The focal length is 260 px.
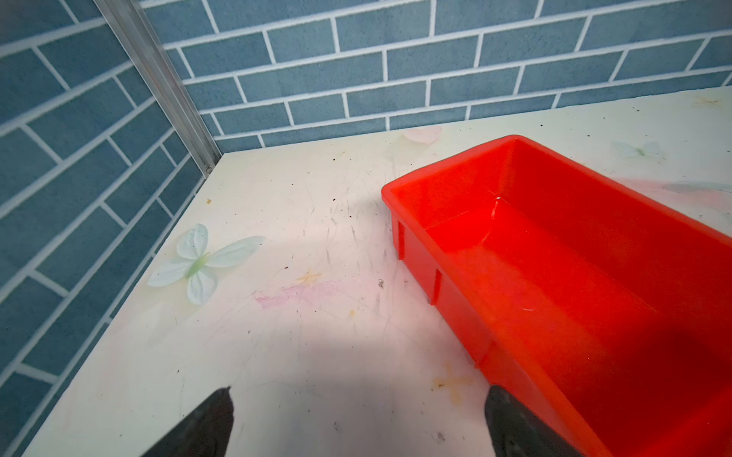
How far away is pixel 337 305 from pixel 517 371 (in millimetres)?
133

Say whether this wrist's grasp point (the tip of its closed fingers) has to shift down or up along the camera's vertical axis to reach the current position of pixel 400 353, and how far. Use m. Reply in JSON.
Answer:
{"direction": "down", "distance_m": 0.021}

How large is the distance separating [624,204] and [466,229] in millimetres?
103

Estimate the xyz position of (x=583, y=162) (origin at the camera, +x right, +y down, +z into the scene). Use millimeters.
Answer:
(246, -84, 279)

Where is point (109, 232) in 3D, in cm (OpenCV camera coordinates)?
(-29.4, -1.3, 30.2)

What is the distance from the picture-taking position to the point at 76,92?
0.909ft

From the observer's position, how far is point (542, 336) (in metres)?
0.171

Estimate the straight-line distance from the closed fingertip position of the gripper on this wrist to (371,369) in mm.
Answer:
88

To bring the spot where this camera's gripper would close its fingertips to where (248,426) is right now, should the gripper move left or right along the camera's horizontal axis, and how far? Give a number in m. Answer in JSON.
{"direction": "left", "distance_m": 0.070}

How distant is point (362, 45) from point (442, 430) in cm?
40.1

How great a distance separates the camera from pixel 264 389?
179 millimetres

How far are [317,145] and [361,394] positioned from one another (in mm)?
335

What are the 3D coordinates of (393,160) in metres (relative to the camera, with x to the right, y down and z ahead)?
(0.047, -0.103, 0.339)

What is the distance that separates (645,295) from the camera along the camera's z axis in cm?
17.2

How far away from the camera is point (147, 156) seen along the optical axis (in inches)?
13.97

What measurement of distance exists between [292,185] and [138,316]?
0.669ft

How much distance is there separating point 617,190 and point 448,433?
0.178 meters

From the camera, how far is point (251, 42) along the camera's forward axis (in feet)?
1.132

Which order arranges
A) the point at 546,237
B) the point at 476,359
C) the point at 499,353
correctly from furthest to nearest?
the point at 546,237, the point at 476,359, the point at 499,353

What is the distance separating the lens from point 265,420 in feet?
0.545

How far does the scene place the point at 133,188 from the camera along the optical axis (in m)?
0.333

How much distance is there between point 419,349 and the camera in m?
0.180

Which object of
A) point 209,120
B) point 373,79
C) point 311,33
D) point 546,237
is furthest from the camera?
point 209,120

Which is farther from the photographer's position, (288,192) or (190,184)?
(190,184)

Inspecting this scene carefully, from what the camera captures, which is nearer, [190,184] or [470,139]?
[470,139]

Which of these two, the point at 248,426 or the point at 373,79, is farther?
the point at 373,79

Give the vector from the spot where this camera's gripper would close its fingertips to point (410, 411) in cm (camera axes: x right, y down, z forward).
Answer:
(3.3, 4.5, 6.3)
